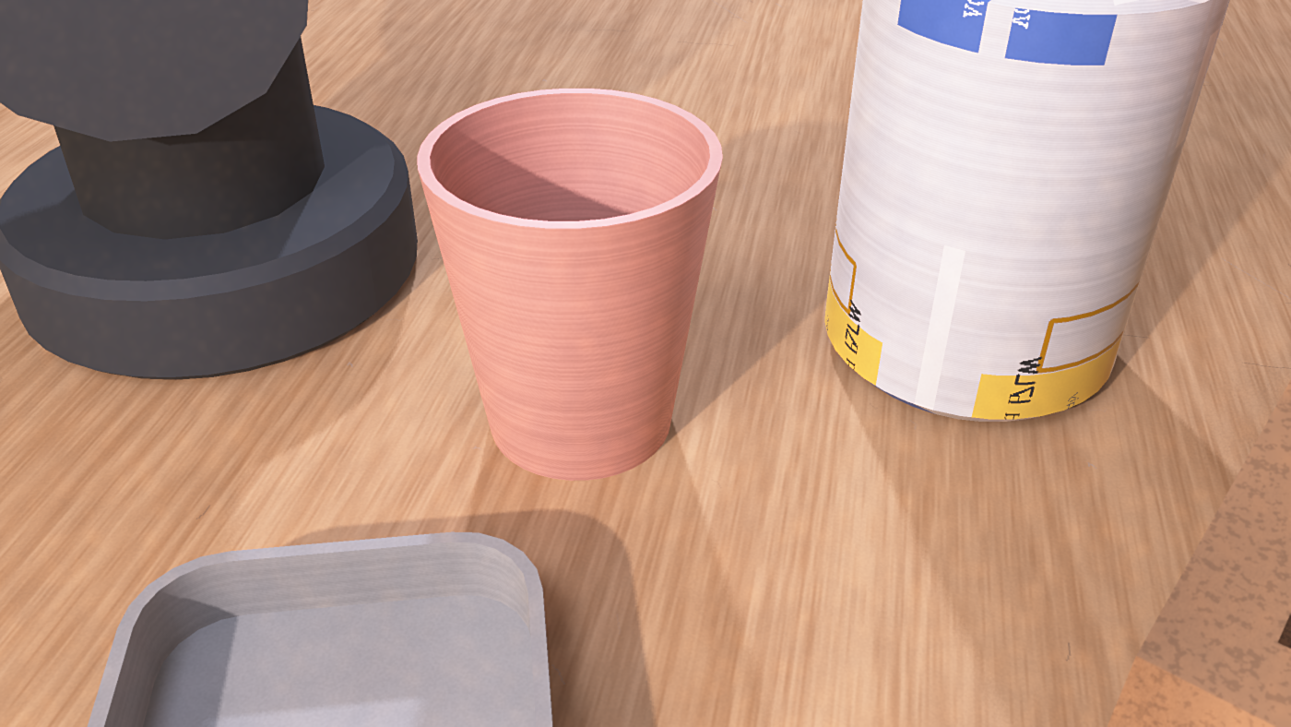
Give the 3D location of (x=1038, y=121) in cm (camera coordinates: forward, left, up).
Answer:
(26.6, -9.1, 5.6)

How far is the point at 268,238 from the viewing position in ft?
1.11

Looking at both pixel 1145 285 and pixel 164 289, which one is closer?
pixel 164 289

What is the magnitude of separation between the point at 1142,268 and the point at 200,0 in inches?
10.02

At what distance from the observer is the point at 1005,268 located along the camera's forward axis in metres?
0.29

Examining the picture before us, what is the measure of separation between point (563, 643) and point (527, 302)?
0.08 metres

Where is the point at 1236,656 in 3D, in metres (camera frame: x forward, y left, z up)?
(0.113, -0.058, -0.029)

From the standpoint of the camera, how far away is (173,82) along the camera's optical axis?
29.5 cm

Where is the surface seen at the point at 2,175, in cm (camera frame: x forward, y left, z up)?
(44.2, 24.8, 7.2)

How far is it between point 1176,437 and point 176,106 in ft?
0.94

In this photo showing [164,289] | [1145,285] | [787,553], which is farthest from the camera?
[1145,285]

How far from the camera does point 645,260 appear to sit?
0.853 ft

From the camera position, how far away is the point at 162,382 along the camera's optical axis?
1.116ft

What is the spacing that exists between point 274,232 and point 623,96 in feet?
0.38

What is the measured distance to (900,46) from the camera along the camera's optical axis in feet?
0.91

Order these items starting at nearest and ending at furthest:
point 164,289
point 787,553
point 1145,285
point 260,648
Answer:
point 260,648 < point 787,553 < point 164,289 < point 1145,285

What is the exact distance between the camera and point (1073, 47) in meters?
0.25

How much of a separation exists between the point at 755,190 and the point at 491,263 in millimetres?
197

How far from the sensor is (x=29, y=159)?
0.45 meters

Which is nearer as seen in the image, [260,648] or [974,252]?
[260,648]

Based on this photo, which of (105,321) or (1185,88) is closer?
(1185,88)

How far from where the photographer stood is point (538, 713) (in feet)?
0.73

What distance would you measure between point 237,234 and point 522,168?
0.309 feet
